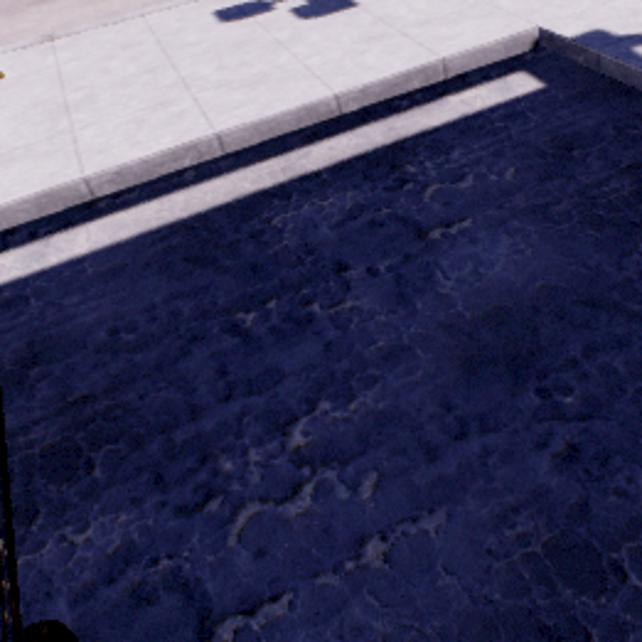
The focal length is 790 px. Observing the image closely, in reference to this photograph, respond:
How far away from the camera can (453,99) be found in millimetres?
8553

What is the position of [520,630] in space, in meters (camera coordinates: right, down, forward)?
(1.07, 1.61, 4.21)

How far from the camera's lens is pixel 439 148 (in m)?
7.86

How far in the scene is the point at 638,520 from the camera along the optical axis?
4426mm

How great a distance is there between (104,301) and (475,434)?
358cm

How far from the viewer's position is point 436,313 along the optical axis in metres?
6.10

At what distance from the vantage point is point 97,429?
20.1 feet

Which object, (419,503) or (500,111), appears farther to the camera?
(500,111)

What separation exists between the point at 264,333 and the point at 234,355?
280 millimetres

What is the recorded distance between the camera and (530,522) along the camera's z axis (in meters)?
4.62

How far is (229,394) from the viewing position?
19.8 ft

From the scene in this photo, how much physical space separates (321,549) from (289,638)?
51 centimetres

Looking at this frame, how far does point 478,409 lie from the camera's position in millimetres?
5324

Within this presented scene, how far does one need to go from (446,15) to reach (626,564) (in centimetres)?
718

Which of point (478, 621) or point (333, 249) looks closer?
point (478, 621)

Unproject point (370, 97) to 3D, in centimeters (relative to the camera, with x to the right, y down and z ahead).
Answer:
(54, -240, 827)

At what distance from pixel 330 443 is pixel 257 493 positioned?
540 mm

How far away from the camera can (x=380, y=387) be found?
571 centimetres

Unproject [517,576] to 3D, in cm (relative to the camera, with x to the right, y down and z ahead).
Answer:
(111, 141, 442)

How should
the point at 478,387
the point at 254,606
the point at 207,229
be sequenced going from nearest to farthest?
the point at 254,606
the point at 478,387
the point at 207,229

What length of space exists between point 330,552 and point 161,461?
1466 millimetres

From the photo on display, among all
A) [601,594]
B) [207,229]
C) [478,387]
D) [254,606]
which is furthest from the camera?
[207,229]

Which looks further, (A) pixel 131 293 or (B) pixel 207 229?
(B) pixel 207 229
